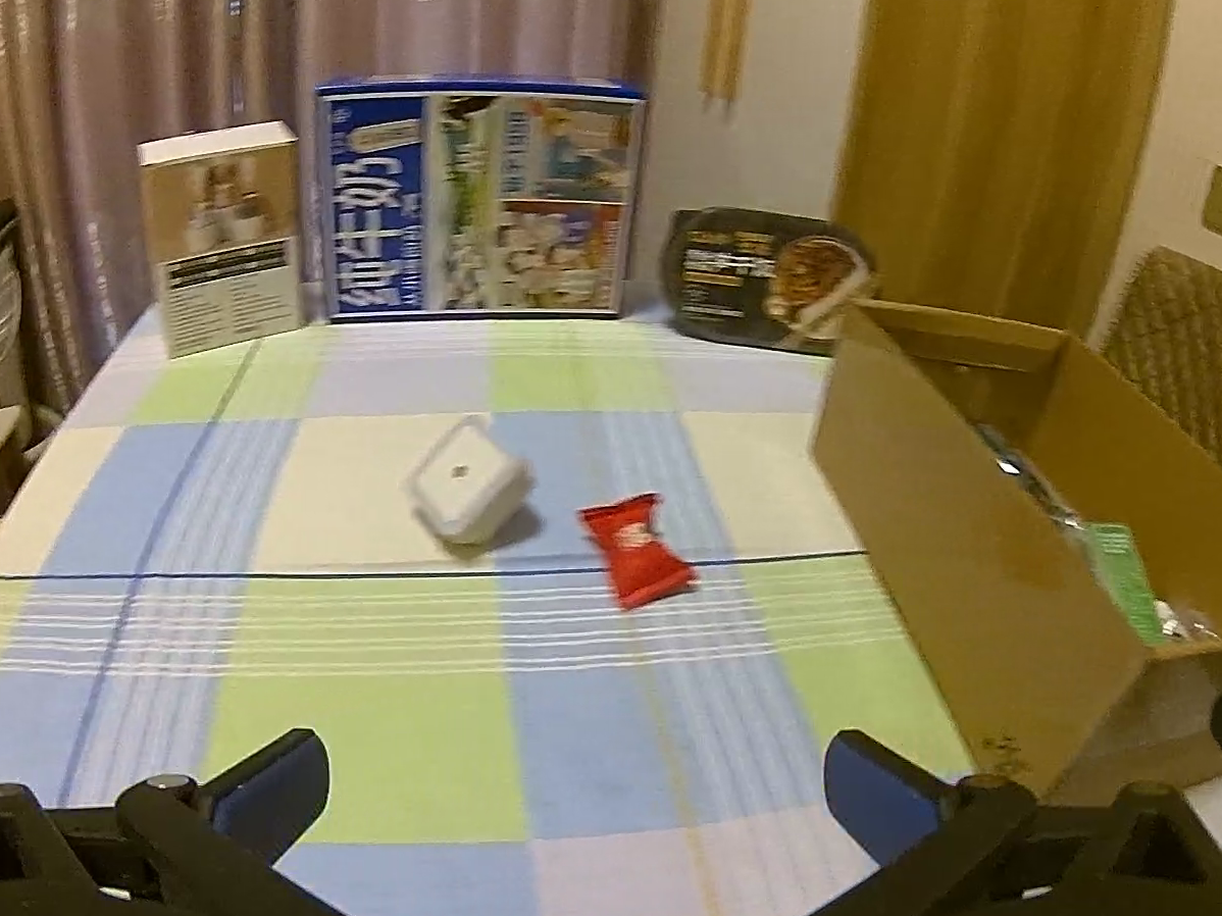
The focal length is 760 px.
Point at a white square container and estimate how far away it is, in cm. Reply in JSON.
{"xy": [470, 492], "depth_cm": 42.8}
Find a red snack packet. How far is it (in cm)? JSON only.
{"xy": [638, 552], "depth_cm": 42.5}
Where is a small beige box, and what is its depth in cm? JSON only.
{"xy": [225, 239], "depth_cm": 56.0}
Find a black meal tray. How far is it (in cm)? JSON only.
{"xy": [770, 282], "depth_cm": 66.5}
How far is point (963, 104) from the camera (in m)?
0.700
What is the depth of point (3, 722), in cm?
30.5
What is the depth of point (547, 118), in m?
0.571
